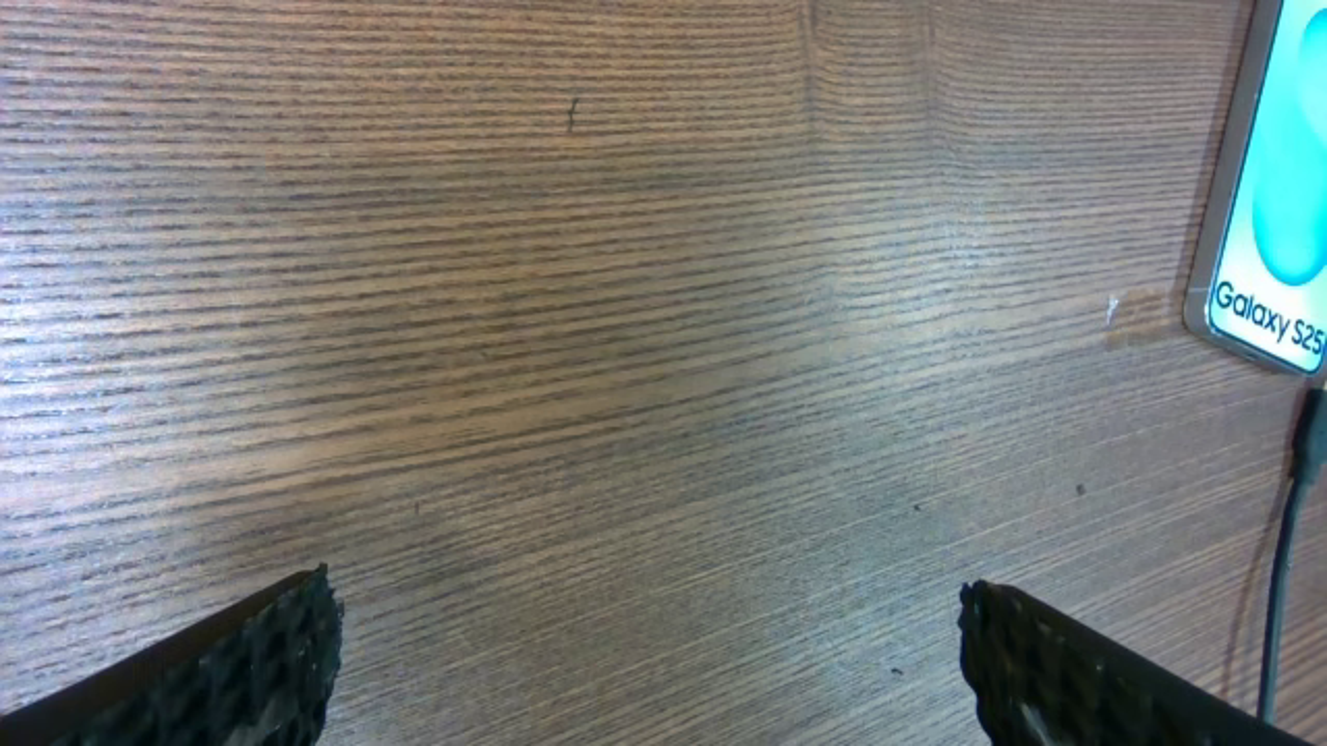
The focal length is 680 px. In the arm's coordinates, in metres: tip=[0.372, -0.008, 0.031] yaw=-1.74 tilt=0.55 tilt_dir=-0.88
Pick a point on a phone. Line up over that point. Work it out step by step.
Phone: at (1255, 301)
Spot straight below the gripper: (574, 526)
Gap right in the picture ≈ 0.227 m
Gap up in the picture ≈ 0.055 m
Picture right, in the arm's axes = (cos(yaw), sin(yaw)) = (cos(-1.74), sin(-1.74)) = (-0.168, -0.986)
Picture up, in the arm's axes = (-sin(yaw), cos(yaw)) = (0.986, -0.168)
Move = gap right × picture right + gap up × picture up = 0.227 × (-0.168, -0.986) + 0.055 × (0.986, -0.168) = (0.016, -0.233) m
Target = tip + move = (0.372, -0.008) + (0.016, -0.233) = (0.388, -0.241) m
Distance to move = √(0.016² + (-0.233)²) = 0.234 m
Lined up already (within 0.02 m)? 0.234 ≥ 0.02, so no
